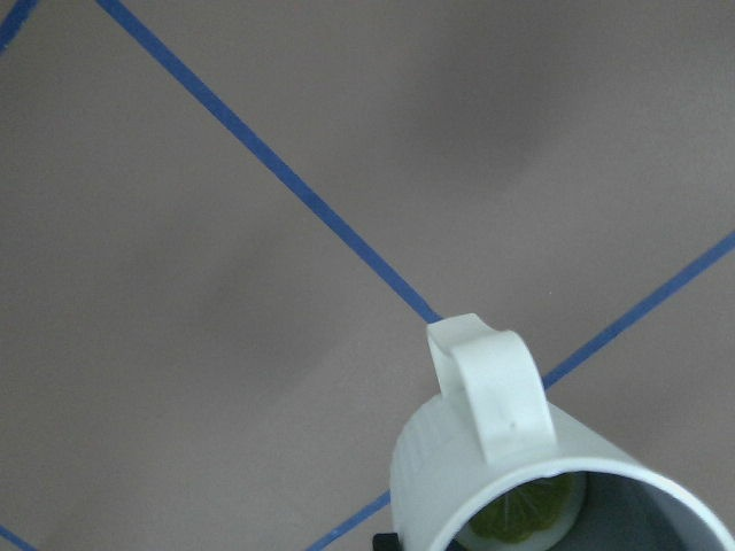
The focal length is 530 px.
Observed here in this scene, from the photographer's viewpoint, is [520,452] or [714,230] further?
[714,230]

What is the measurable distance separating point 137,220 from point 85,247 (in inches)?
1.64

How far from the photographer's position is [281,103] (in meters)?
0.317

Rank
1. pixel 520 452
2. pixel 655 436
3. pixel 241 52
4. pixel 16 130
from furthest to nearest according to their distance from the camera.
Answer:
1. pixel 655 436
2. pixel 16 130
3. pixel 241 52
4. pixel 520 452

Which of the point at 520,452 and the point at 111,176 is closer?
the point at 520,452

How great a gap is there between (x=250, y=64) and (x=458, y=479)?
0.848 feet

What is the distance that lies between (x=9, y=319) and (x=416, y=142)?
0.306 m

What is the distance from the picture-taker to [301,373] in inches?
14.90

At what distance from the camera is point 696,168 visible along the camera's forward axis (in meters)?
0.318

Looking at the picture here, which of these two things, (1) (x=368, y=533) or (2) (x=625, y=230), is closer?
(2) (x=625, y=230)

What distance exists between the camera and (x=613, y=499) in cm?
19.0

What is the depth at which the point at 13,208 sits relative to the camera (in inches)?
13.62

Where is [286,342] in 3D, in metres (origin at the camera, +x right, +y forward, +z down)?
(-0.057, 0.371, 0.044)

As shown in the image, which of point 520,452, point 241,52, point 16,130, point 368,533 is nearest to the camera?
point 520,452

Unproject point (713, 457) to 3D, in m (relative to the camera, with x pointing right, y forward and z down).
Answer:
(0.252, 0.387, 0.130)

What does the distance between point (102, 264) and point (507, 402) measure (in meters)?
0.301

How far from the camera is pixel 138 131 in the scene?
32.6cm

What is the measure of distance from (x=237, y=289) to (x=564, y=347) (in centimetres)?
22.5

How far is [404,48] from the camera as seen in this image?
0.304 m

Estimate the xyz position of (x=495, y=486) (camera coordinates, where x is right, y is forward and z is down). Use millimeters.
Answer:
(34, 144, 56)

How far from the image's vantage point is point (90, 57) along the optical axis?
0.313 meters

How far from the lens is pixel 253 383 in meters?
0.383

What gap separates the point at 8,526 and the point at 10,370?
0.492 ft
